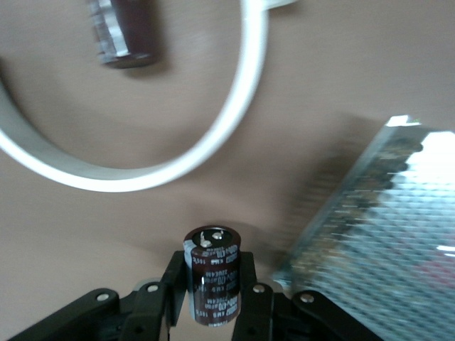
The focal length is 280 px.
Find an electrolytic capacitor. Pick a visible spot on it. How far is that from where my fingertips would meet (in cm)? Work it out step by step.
Where the fingertips would meet: pixel (212, 277), depth ≈ 16.4 cm
Electrolytic capacitor: pixel (212, 246), depth ≈ 13.5 cm
Forward = object depth - fingertip depth = 13.5 - 16.4 = -2.9 cm
Right of the fingertips ≈ 0.2 cm
Down from the fingertips ≈ -2.6 cm
Distance = √(forward² + right² + down²) = √((-2.9)² + 0.2² + (-2.6)²) = 3.9 cm
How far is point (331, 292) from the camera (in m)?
0.155
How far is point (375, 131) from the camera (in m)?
0.160
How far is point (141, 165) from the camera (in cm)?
17.1
